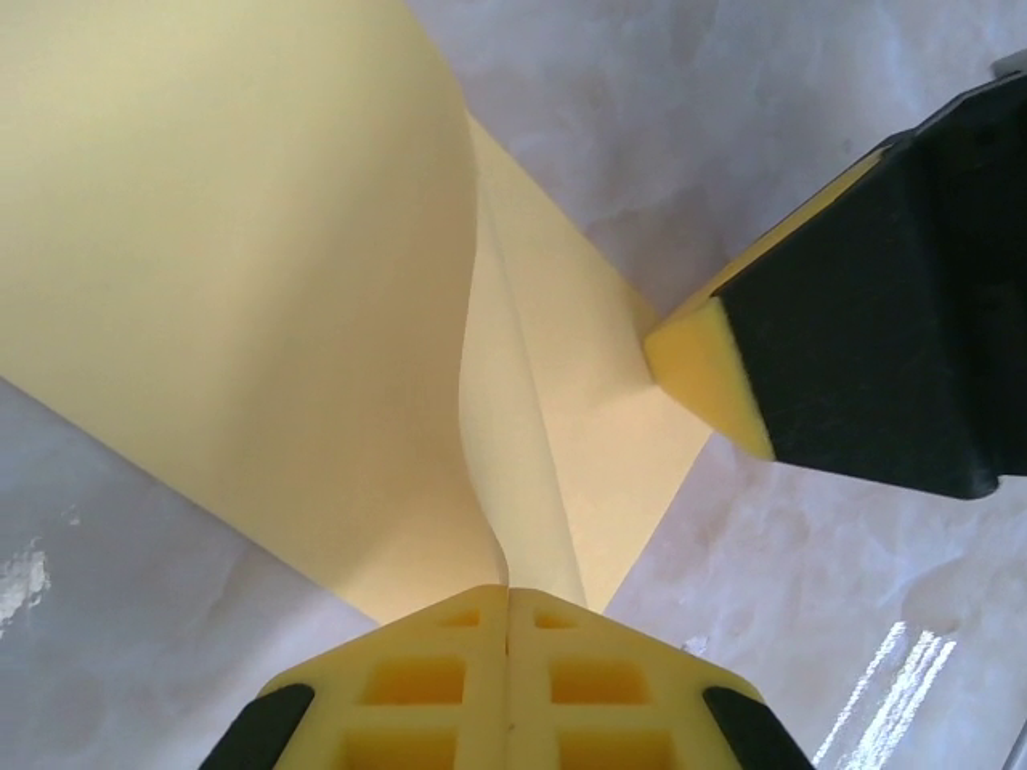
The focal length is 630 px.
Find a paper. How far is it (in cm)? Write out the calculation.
Location: (241, 196)
Edge pixels: (190, 497), (457, 89)
Apparent span = √((457 - 190)² + (497 - 89)²) = 488 px
Real span ≈ 9.7 cm
Depth = focal length × real span / apparent span = 630 × 9.7 / 488 = 12.5 cm
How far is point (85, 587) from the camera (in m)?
0.11
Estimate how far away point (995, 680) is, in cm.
22.2
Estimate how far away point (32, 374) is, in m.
0.10
